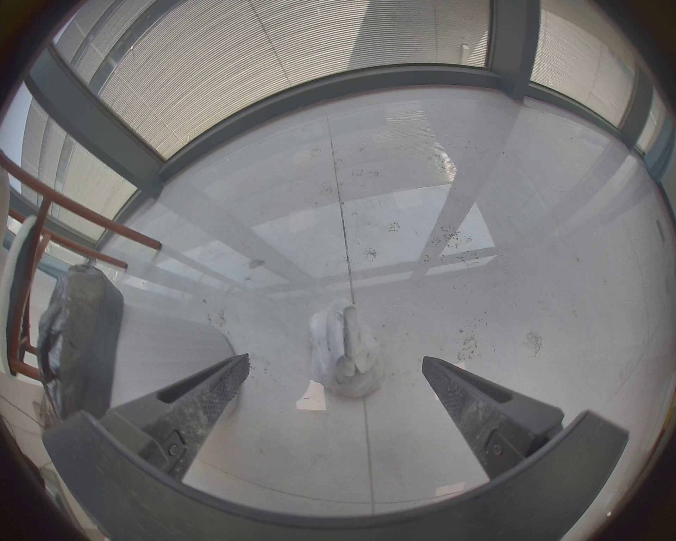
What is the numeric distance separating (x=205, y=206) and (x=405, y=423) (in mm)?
581

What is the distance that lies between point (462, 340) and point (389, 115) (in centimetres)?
46.8

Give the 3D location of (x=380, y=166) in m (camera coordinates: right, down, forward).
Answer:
(0.076, -0.184, 0.292)

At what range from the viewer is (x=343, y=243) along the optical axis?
265 millimetres

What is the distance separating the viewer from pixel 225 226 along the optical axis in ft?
1.106

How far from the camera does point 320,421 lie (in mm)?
198

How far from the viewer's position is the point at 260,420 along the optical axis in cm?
21.4

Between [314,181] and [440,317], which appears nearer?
[440,317]

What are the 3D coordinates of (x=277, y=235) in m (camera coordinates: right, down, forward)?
(-0.101, -0.058, 0.296)

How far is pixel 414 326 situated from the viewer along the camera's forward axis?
210mm

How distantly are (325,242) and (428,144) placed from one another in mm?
279

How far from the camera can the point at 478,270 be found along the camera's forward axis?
0.207m

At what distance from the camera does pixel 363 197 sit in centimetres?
28.0

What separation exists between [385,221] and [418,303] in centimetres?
12.6

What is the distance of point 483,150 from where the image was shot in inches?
9.97

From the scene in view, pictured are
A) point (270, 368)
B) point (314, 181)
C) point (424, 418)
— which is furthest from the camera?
point (314, 181)

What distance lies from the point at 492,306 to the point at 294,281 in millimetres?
278

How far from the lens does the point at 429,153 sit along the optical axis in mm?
279

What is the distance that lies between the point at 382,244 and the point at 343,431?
26.1 centimetres

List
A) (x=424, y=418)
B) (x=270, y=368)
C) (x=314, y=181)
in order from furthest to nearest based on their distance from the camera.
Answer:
1. (x=314, y=181)
2. (x=270, y=368)
3. (x=424, y=418)

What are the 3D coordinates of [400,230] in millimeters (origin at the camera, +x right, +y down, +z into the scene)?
(90, -57, 250)

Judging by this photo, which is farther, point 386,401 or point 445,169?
point 445,169

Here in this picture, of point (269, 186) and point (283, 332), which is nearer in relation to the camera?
point (283, 332)
